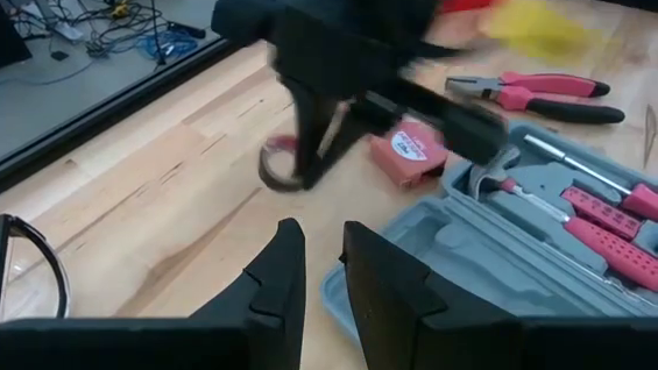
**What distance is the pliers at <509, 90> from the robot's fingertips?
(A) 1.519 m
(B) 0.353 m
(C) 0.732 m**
B

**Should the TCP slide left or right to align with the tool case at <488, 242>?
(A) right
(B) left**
A

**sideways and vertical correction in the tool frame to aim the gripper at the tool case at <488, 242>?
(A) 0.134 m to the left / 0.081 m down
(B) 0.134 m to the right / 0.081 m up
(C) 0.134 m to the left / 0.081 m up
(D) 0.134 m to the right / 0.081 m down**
D

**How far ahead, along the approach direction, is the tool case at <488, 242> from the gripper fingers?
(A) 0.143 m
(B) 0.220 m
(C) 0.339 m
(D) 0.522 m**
A

